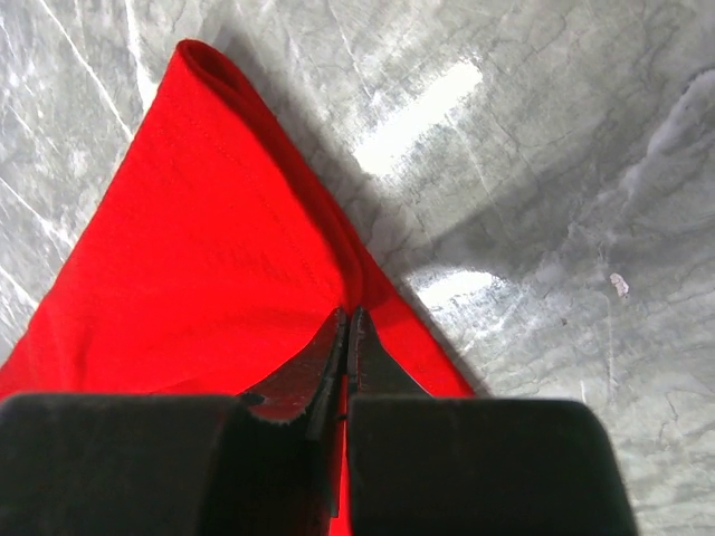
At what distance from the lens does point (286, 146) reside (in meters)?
0.15

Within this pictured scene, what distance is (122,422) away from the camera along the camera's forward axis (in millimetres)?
33

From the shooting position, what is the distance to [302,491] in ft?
0.20

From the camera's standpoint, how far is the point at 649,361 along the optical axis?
134mm

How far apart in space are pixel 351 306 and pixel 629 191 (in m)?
0.09

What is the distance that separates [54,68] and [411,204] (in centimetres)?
17.9

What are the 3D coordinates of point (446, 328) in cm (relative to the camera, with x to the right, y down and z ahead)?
(3.0, 2.4, 16.5)

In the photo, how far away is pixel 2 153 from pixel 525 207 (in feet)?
0.96

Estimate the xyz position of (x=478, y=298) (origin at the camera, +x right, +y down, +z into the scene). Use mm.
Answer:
(39, 11, 152)

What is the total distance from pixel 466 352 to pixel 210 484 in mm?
145

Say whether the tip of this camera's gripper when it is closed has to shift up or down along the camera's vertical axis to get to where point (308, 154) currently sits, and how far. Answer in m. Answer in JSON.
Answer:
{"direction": "up", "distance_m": 0.058}

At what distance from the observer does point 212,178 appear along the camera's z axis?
16.7 centimetres

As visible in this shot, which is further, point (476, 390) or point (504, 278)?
point (476, 390)

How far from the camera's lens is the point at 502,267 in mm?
142

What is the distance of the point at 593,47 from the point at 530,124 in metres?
0.02

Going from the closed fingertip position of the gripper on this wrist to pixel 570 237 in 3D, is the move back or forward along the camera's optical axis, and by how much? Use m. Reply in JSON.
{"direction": "back", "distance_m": 0.022}

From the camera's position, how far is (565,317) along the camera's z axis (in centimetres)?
14.0

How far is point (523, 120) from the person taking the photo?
0.12 meters

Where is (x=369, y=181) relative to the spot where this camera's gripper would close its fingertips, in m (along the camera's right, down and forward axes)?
(0.006, -0.047, 0.000)

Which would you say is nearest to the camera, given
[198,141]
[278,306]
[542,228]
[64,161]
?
[542,228]

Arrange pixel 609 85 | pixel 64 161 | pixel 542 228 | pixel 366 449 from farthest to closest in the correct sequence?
1. pixel 64 161
2. pixel 542 228
3. pixel 609 85
4. pixel 366 449

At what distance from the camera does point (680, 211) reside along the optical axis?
0.11 m

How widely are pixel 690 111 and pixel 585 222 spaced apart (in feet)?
0.12

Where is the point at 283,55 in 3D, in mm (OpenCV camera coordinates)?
(-27, -68, 142)

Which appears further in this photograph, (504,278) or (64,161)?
(64,161)

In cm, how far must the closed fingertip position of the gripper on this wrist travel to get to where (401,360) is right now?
3.5
